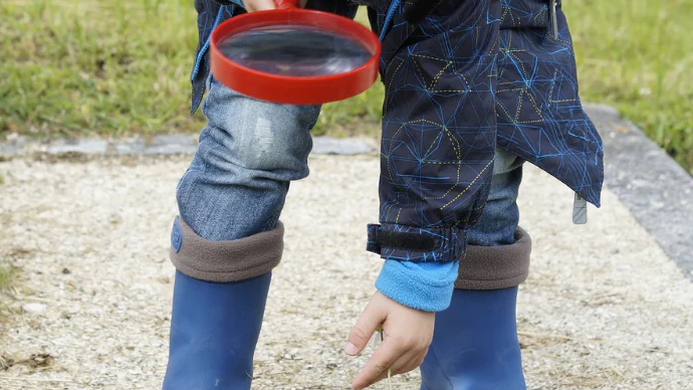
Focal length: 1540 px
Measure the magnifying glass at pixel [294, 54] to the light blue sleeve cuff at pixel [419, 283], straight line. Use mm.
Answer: 219
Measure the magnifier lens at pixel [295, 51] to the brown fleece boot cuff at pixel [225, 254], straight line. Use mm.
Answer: 214
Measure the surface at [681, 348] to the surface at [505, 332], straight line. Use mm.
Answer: 397
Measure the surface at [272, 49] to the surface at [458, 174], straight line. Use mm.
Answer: 188
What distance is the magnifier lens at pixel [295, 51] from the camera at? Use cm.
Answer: 128.4
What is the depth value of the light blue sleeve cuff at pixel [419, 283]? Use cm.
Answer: 130.4
